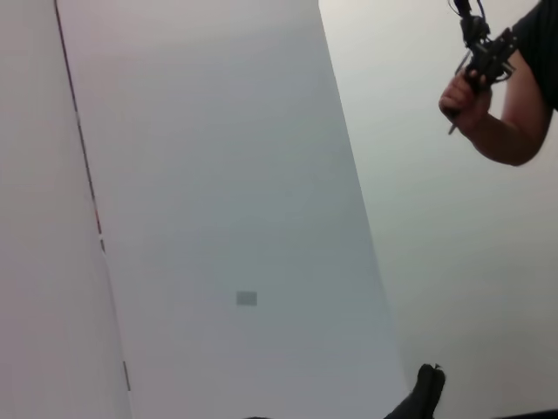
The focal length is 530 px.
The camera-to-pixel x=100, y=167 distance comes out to eighty-three centimetres.
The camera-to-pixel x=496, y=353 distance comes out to one hundred seventy-two centimetres.
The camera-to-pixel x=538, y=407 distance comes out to one hundred seventy centimetres.
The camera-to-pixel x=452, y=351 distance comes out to one hundred seventy-four centimetres.
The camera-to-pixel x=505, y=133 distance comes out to eighty-eight centimetres.
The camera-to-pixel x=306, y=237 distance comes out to seventy-nine centimetres.
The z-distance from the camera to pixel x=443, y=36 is one hundred eighty-five centimetres.
